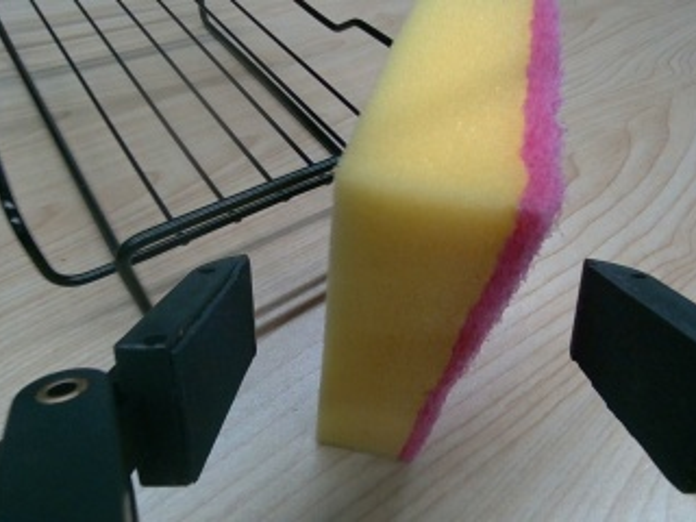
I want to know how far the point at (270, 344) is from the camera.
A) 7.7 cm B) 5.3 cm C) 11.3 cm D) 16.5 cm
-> D
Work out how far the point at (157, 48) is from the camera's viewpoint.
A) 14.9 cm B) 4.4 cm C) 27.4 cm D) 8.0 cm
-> C
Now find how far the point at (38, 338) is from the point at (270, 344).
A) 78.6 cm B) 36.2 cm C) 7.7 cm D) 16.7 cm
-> C
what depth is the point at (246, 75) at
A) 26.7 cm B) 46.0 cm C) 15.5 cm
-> A
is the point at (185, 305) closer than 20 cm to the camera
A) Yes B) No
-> A
